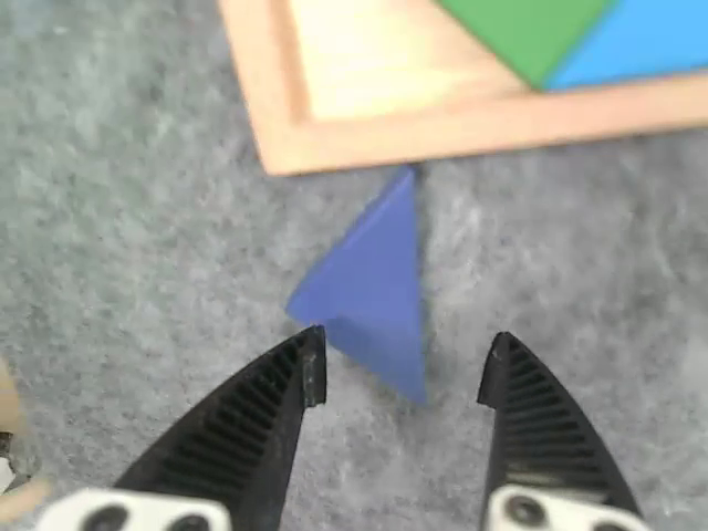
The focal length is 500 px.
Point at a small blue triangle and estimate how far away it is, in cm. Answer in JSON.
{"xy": [362, 290], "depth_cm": 13.0}
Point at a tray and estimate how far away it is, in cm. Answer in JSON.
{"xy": [362, 82], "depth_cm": 11.3}
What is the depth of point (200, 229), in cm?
13.2
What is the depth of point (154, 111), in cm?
11.9
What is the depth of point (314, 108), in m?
0.115
